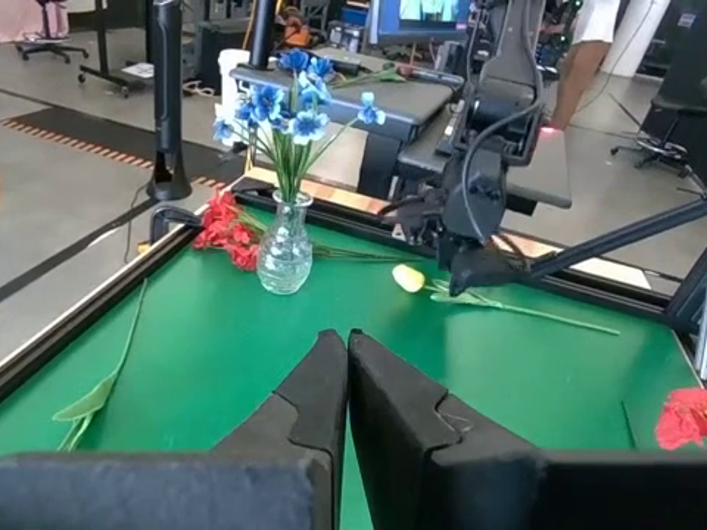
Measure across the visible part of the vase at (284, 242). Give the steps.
Real size ≈ 6.3 cm
Opposite edges: (261, 242), (310, 242)
Apparent size = 310 - 261 = 49 px
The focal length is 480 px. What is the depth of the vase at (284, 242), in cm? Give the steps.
Depth = focal length · real size / apparent size = 480 · 6.3 / 49 = 61.7 cm
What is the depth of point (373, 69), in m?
1.25
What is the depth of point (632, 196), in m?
3.77
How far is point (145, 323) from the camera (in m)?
0.56
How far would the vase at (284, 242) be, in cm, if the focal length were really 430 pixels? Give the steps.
Depth = focal length · real size / apparent size = 430 · 6.3 / 49 = 55.3 cm
